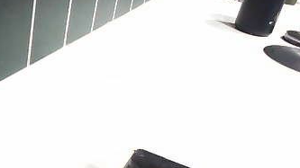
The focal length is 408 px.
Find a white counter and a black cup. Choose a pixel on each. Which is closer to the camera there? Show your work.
White counter: pixel (164, 95), depth ≈ 53.2 cm
Black cup: pixel (262, 6), depth ≈ 84.9 cm
Depths: 53.2 < 84.9
Closer: white counter
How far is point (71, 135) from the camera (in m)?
0.409
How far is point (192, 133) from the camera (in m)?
0.459
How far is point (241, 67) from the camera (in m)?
0.681
